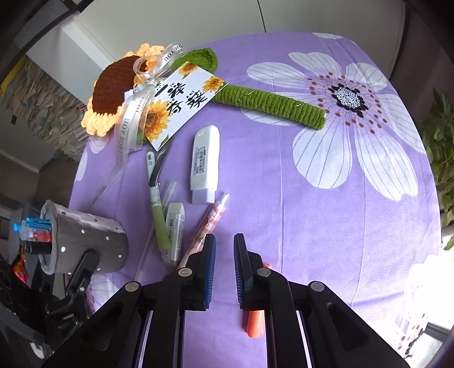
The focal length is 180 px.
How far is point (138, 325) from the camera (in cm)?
4.7
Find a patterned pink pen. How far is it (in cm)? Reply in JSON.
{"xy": [206, 226], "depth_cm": 14.8}
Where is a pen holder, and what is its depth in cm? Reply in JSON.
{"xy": [84, 241], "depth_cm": 11.8}
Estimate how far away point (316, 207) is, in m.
0.134
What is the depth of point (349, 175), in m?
0.132
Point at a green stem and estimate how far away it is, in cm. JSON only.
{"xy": [269, 102], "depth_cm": 15.3}
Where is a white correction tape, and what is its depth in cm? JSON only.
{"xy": [205, 164], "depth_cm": 15.5}
